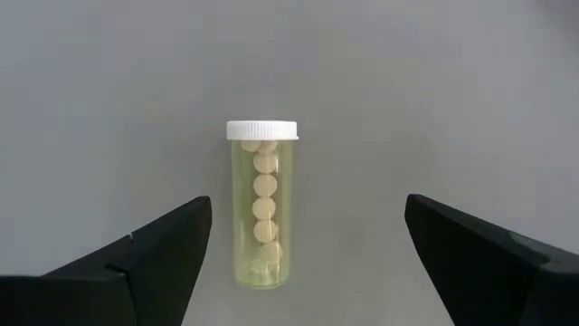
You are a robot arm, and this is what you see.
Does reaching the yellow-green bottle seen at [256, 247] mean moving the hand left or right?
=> Aligning the TCP with the yellow-green bottle seen at [256, 247] requires a shift to the left.
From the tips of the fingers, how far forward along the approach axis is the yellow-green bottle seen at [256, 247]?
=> Moving straight along its axis, the tool tip reaches the level of the yellow-green bottle seen at [256, 247] after 1.0 cm.
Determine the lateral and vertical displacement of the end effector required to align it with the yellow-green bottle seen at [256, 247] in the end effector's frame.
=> To line the gripper up with the yellow-green bottle seen at [256, 247] in its own frame, it should move 2.4 cm to the left and 2.3 cm down.
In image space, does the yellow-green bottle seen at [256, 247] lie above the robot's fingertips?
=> No.
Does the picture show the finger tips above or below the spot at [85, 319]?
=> The finger tips appear above the spot at [85, 319] in the picture.
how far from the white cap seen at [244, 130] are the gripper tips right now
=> The white cap seen at [244, 130] is located 4.0 cm from the end effector's fingertips.
